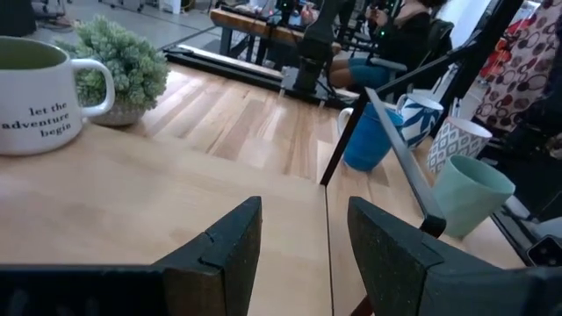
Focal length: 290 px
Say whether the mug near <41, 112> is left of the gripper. Yes.
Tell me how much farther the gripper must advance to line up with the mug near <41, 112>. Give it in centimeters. That'd be 16.6 cm.
